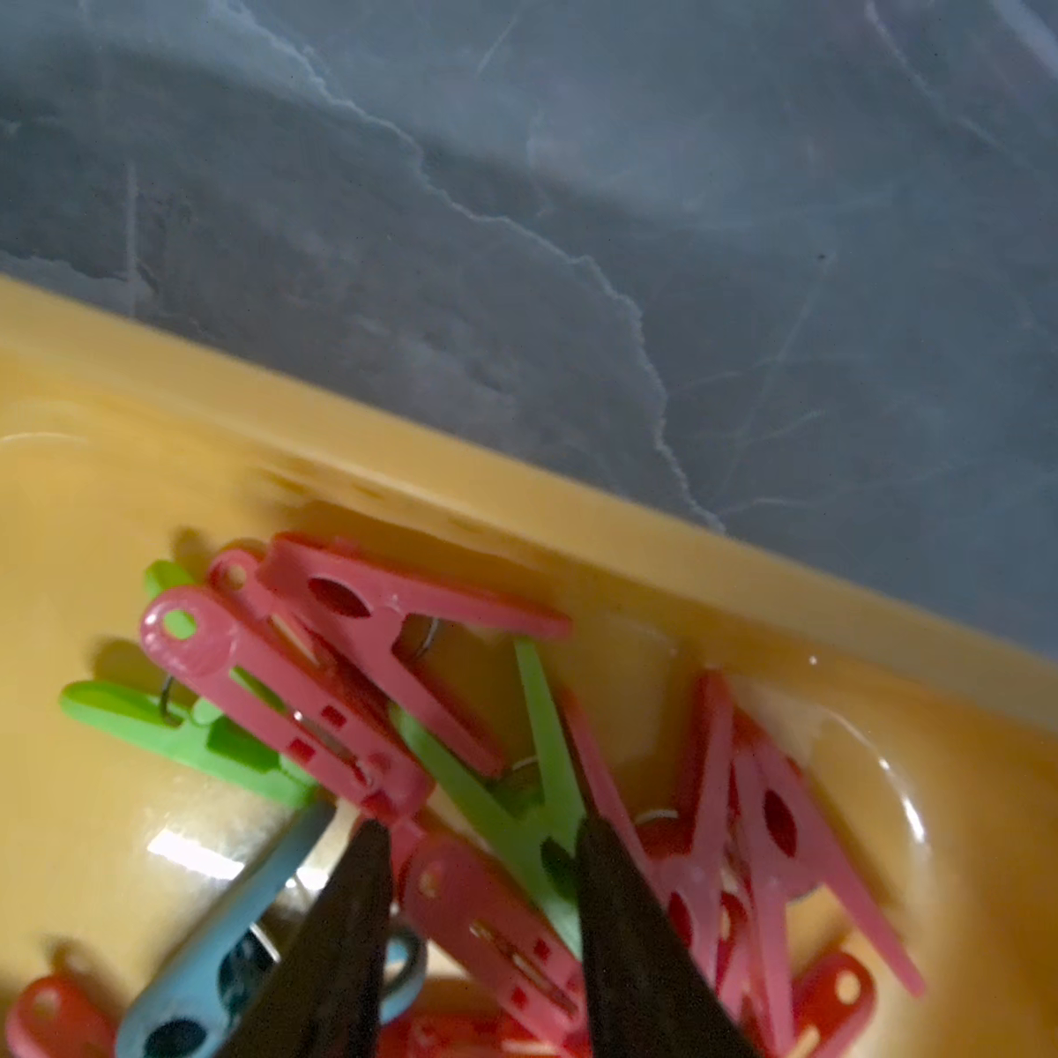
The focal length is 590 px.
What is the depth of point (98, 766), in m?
0.116
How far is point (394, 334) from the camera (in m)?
0.116
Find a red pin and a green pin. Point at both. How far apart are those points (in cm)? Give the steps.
Red pin: at (491, 925), depth ≈ 10.1 cm
Green pin: at (539, 823), depth ≈ 10.3 cm
Difference across the image ≈ 1.8 cm
Depth difference = 10.3 − 10.1 = 0.2 cm
Total distance = √(difference across the image² + depth difference²) = √(1.8² + 0.2²) = 1.8 cm
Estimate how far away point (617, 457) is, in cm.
11.7
